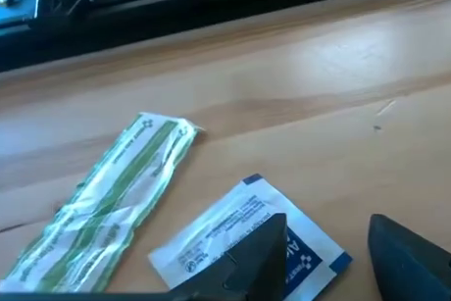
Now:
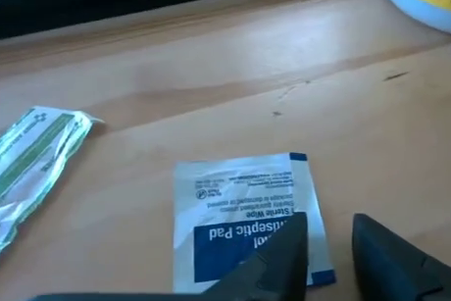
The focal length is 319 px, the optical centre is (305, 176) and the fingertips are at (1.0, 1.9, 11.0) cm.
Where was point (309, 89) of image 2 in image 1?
[410, 103]
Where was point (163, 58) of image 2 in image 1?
[259, 66]
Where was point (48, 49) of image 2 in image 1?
[153, 57]
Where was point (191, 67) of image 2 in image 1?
[288, 76]
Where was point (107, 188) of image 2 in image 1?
[211, 196]
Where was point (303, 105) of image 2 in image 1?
[404, 119]
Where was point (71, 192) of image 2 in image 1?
[179, 198]
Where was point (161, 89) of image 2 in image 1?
[258, 98]
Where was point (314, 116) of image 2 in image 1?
[416, 131]
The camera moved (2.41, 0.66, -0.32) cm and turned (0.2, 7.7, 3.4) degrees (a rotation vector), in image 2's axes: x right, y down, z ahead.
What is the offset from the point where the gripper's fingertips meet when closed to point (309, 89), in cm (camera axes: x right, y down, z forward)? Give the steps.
Same point in image 1: (410, 103)
Lens distortion: small
With the camera's turn undone = (410, 103) rotated by (-0.2, -7.7, -3.4) degrees = (360, 102)
Shift in x = 360 - 309 = 51 px
Pixels from centre = 360 - 305 = 55 px
Depth = (focal length * move right - pixels from centre * move ahead) / shift = (319 * 2.41 - 55 * (-0.32)) / 51 = (768.79 - (-17.6)) / 51 = 786.39 / 51 = 15.4 cm
Right of the camera = (x - centre x) * depth / focal length = (309 - 305) * 15.4 / 319 = 0.2 cm
Down from the camera = (y - centre y) * depth / focal length = (89 - 176) * 15.4 / 319 = -4.2 cm
Offset = (right, down, depth) - fingertips = (0.2, -4.2, 15.4) - (1.0, 1.9, 11.0) = (-0.8, -6.1, 4.4) cm
Would closing now pinch that exact spot? no
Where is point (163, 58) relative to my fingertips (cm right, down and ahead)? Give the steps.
Same point in image 1: (259, 66)
Lens distortion: small
With the camera's turn undone = (259, 66) rotated by (-0.2, -7.7, -3.4) degrees = (208, 68)
Shift in x = 208 - 163 = 45 px
Pixels from centre = 208 - 305 = -97 px
Depth = (focal length * move right - pixels from centre * move ahead) / shift = (319 * 2.41 - (-97) * (-0.32)) / 45 = (768.79 - 31.04) / 45 = 737.75 / 45 = 16.4 cm
Right of the camera ≈ -7.4 cm
Down from the camera ≈ -6.2 cm
Offset = (right, down, depth) - fingertips = (-7.4, -6.2, 16.4) - (1.0, 1.9, 11.0) = (-8.4, -8.1, 5.4) cm
Would closing now pinch that exact spot? no
